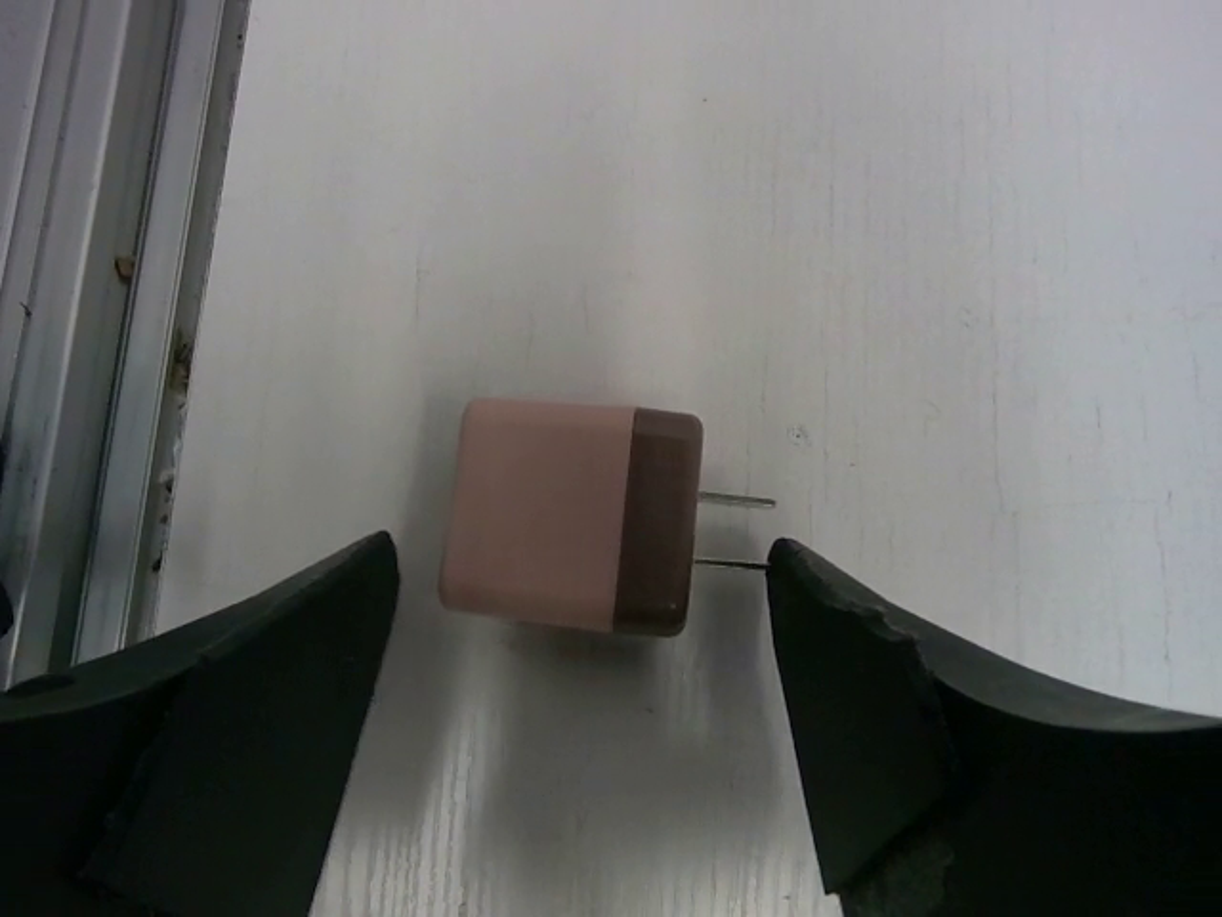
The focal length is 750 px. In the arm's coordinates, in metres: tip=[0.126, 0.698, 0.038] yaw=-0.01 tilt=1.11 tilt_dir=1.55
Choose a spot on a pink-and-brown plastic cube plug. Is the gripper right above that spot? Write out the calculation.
Pink-and-brown plastic cube plug: at (571, 516)
Going straight down, the gripper lands at: (579, 552)
Error right in the picture ≈ -0.002 m
Error up in the picture ≈ 0.004 m
Picture right, in the arm's axes = (cos(yaw), sin(yaw)) = (cos(-0.01), sin(-0.01)) = (1.000, -0.010)
Picture up, in the arm's axes = (-sin(yaw), cos(yaw)) = (0.010, 1.000)
Move = error right × picture right + error up × picture up = -0.002 × (1.000, -0.010) + 0.004 × (0.010, 1.000) = (-0.002, 0.004) m
Goal = tip + move = (0.126, 0.698) + (-0.002, 0.004) = (0.124, 0.702) m
Distance to move = √((-0.002)² + 0.004²) = 0.004 m
Lined up (within 0.02 m)? 0.004 < 0.02, so yes
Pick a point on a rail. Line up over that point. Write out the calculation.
Rail: at (115, 323)
Going straight down, the gripper lands at: (579, 552)
Error right in the picture ≈ -0.110 m
Error up in the picture ≈ 0.053 m
Picture right, in the arm's axes = (cos(yaw), sin(yaw)) = (cos(-0.01), sin(-0.01)) = (1.000, -0.010)
Picture up, in the arm's axes = (-sin(yaw), cos(yaw)) = (0.010, 1.000)
Move = error right × picture right + error up × picture up = -0.110 × (1.000, -0.010) + 0.053 × (0.010, 1.000) = (-0.109, 0.054) m
Goal = tip + move = (0.126, 0.698) + (-0.109, 0.054) = (0.017, 0.752) m
Distance to move = √((-0.109)² + 0.054²) = 0.122 m
Lined up to begin with (within 0.02 m)? 0.122 ≥ 0.02, so no
